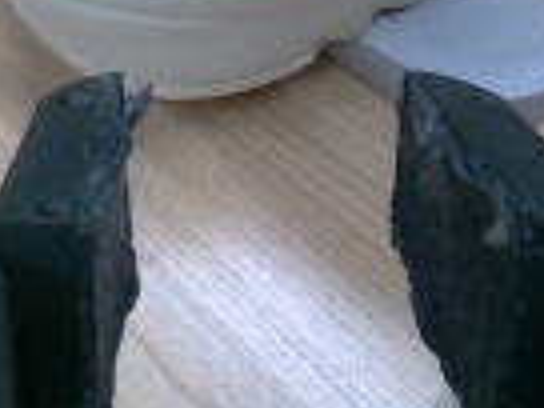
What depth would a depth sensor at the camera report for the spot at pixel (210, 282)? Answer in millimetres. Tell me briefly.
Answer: Maybe 182 millimetres.
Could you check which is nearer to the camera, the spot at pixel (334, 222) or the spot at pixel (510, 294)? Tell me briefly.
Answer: That would be the spot at pixel (510, 294).
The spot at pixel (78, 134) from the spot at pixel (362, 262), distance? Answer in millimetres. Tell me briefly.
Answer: Somewhere around 101 millimetres.
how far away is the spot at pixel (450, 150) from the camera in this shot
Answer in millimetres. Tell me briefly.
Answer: Around 92 millimetres.
